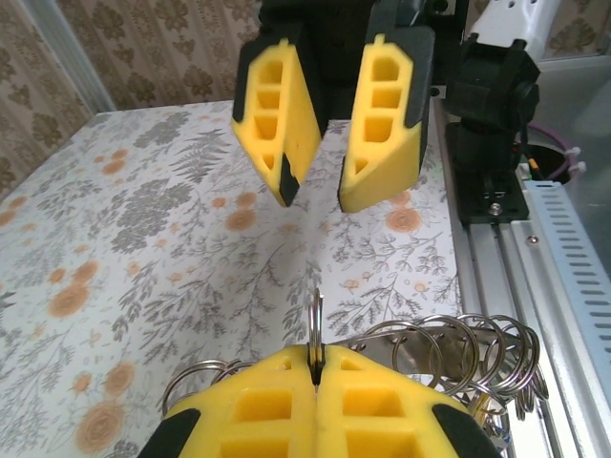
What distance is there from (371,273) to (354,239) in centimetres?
5.2

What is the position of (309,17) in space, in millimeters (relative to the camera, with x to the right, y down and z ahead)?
(0, -93, 162)

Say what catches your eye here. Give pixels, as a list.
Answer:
- keyring (458, 342)

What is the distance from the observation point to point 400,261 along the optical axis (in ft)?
1.279

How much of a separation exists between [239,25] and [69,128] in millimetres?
428

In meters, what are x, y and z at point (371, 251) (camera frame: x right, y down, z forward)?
(0.069, 0.024, 0.407)

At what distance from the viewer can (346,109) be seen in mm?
198

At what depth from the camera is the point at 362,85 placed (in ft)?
0.464

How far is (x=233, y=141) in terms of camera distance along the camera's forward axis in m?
0.627

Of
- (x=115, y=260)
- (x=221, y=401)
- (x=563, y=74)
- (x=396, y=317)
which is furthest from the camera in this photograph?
(x=563, y=74)

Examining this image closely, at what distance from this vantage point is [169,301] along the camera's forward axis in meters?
0.404

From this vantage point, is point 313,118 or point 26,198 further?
point 26,198

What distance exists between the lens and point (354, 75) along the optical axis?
0.601 feet

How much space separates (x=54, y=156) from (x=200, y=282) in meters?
0.506

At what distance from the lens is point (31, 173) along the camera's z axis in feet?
2.278

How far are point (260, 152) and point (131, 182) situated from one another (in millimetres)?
516

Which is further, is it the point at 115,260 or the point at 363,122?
the point at 115,260

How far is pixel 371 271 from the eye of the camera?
0.388 m
